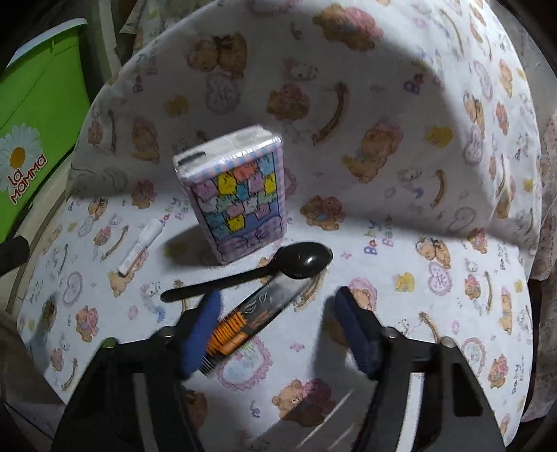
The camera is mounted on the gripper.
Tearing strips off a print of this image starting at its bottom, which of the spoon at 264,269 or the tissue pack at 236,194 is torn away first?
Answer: The spoon
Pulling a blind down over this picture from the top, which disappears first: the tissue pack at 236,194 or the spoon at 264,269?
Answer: The tissue pack
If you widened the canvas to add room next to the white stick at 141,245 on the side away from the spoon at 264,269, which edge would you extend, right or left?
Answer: Left
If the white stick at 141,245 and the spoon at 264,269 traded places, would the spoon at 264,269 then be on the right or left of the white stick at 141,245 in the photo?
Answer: Left
